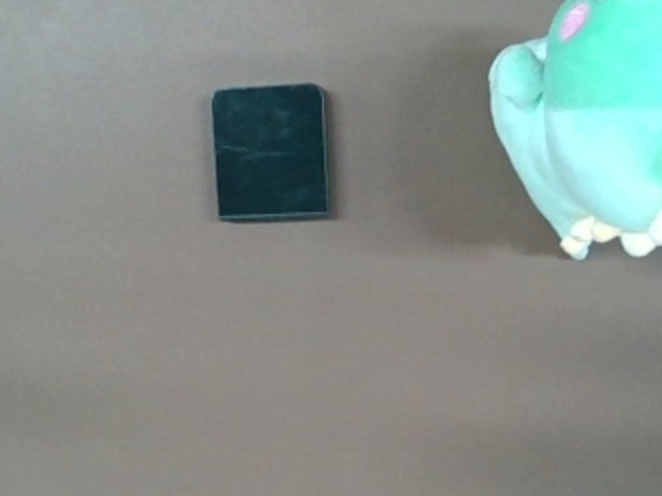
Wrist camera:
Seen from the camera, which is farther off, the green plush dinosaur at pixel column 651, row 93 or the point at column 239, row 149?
point at column 239, row 149

